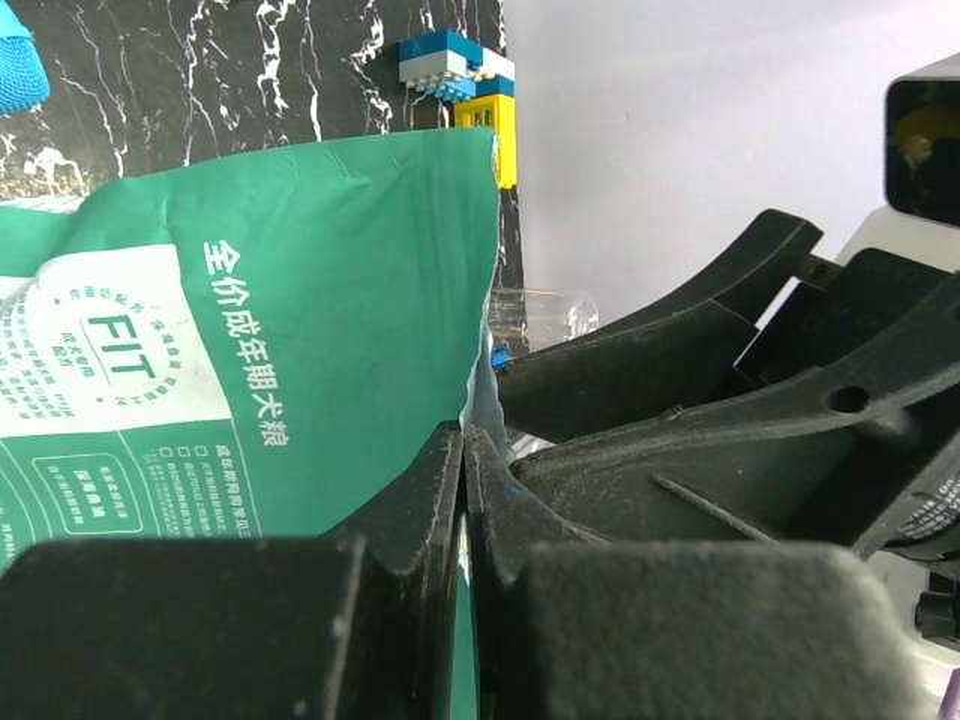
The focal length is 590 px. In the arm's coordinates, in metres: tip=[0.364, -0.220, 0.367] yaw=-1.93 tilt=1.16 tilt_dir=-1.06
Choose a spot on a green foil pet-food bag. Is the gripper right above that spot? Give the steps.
Green foil pet-food bag: pixel (242, 338)
Where the gripper would land: (461, 436)
Error right in the image ≈ -0.027 m
Error up in the image ≈ 0.025 m
Image right, in the arm's axes = (cos(yaw), sin(yaw)) = (cos(-1.93), sin(-1.93)) = (-0.352, -0.936)
Image up, in the arm's axes = (-sin(yaw), cos(yaw)) = (0.936, -0.352)
Move = error right * image right + error up * image up = -0.027 * (-0.352, -0.936) + 0.025 * (0.936, -0.352) = (0.033, 0.016) m
Goal = tip + move = (0.364, -0.220) + (0.033, 0.016) = (0.397, -0.204) m
Distance to move = sqrt(0.033^2 + 0.016^2) = 0.037 m
Lined up (within 0.02 m)? 0.037 >= 0.02, so no
